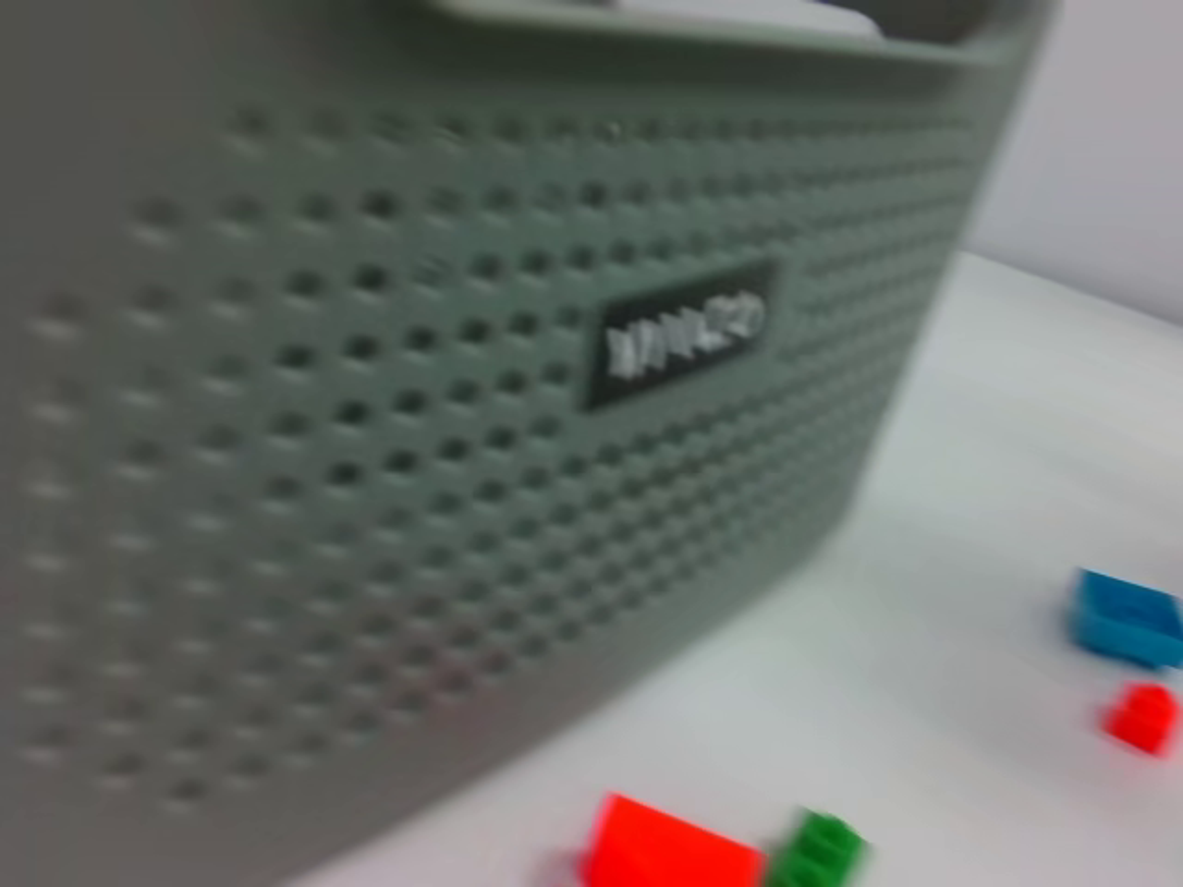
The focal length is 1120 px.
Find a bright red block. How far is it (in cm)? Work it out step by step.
Position in the image: (1143, 719)
Edge pixels: (1130, 744), (1159, 686)
Size in the image = sqrt((1159 - 1130)**2 + (744 - 686)**2) = 65 px
Actual size ~ 1.8 cm
Depth = focal length * actual size / size in the image = 1120 * 1.8 / 65 = 31.0 cm
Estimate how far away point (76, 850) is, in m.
0.162
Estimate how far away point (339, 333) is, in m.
0.152
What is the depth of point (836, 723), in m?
0.289
